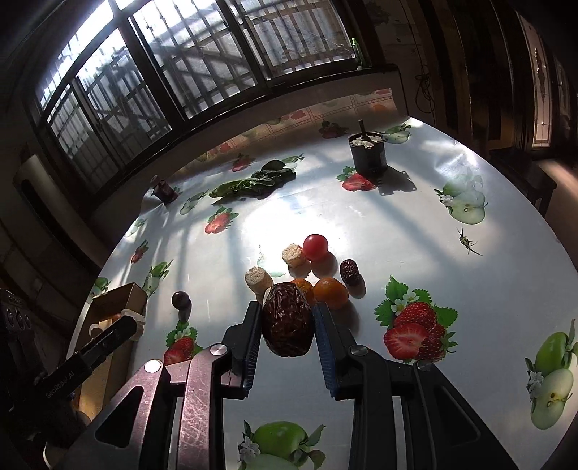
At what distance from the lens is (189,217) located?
1.571ft

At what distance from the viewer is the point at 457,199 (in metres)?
0.23

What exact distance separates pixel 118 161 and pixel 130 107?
0.45m

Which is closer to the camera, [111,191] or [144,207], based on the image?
[144,207]

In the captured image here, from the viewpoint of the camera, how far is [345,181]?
1.138 feet

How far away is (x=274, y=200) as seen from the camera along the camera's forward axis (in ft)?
1.26

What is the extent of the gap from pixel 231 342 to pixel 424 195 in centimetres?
30.1

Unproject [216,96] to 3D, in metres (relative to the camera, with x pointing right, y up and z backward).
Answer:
(-0.425, 0.946, -1.086)

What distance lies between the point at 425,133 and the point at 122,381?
2.205 ft

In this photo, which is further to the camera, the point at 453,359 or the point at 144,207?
the point at 144,207

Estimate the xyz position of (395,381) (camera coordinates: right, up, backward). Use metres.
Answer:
(0.039, -0.047, -0.061)

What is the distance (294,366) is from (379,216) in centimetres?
20.4

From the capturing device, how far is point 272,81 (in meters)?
1.00

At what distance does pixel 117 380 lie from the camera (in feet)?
0.68

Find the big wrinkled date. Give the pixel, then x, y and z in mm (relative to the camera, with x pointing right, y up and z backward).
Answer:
(288,320), at (1, -35, -105)

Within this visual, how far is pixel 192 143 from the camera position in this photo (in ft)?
3.75

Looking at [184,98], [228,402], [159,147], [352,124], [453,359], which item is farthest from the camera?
[159,147]

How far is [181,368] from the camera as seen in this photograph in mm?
68
